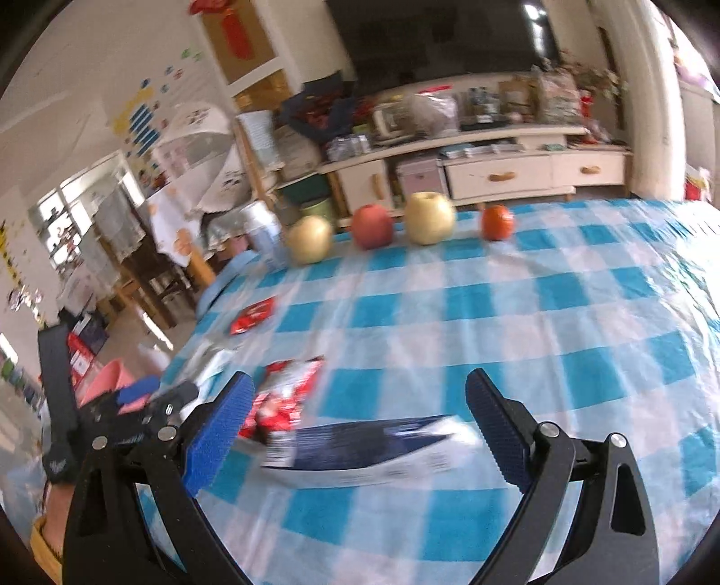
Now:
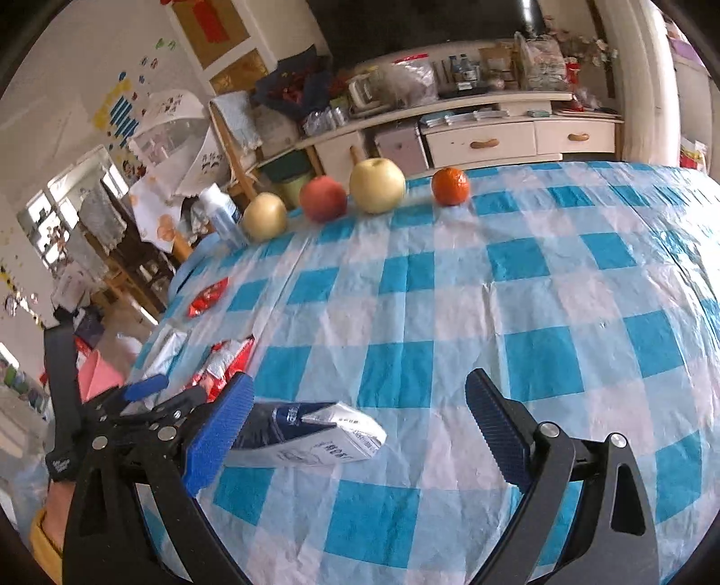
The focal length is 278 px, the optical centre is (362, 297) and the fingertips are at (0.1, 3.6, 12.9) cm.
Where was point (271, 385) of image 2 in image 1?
[345, 405]
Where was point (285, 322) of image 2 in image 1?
[351, 345]
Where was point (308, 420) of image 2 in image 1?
[423, 434]
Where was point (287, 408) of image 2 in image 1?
[401, 423]
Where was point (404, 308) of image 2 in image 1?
[472, 334]
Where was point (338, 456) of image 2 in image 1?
[436, 466]
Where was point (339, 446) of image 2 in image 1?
[446, 456]
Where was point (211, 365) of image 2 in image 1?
[276, 385]
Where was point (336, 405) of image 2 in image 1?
[442, 419]
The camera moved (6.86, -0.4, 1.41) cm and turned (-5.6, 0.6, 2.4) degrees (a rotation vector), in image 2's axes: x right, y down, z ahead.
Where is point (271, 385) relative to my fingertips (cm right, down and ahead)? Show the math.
In image 1: (345, 405)
Lens distortion: too large to triangulate
Depth ≈ 23.6 cm
Right of the camera ≈ -8.3 cm
Down from the camera ≈ 8.0 cm
Offset = (right, down, depth) - fingertips = (-8.3, 8.0, 23.6) - (0.1, 3.6, 12.9) = (-8.4, 4.4, 10.7) cm
If I closed now, would that point be between the fingertips? no
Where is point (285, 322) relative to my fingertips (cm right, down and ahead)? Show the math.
In image 1: (351, 345)
Lens distortion: small
Without the rotation = (351, 345) rotated by (5.6, -0.6, -2.4) degrees = (350, 318)
Parallax in x = 350 - 285 = 65 px
Pixels from centre = 350 - 362 = -12 px
Depth = (focal length · move right - pixels from centre · move ahead) / parallax = (278 · 6.86 - (-12) · 1.41) / 65 = (1907.08 - (-16.92)) / 65 = 1924 / 65 = 29.6 cm
Right of the camera ≈ -8.4 cm
Down from the camera ≈ 2.7 cm
Offset = (right, down, depth) - fingertips = (-8.4, 2.7, 29.6) - (0.1, 3.6, 12.9) = (-8.5, -0.9, 16.7) cm
If I closed now, would that point be between the fingertips? no
